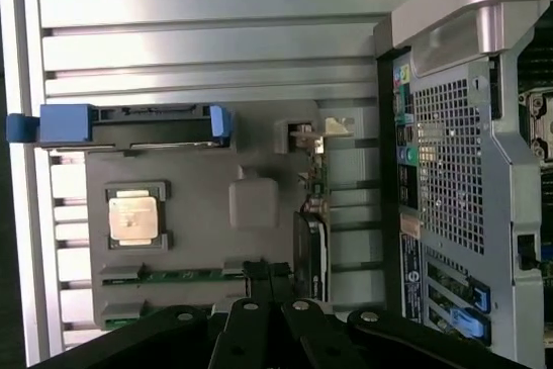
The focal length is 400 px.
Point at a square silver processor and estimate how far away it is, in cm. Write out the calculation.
Pixel: (133, 219)
Edges: (132, 191), (135, 245)
Span in pixels = sqrt((135 - 132)**2 + (245 - 191)**2) = 54 px
Actual span ~ 4.9 cm
Distance from the camera = focal length * actual span / span in pixels = 400 * 4.9 / 54 = 36.3 cm
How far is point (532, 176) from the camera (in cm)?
21.4
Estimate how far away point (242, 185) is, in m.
0.23
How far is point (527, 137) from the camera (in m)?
0.37
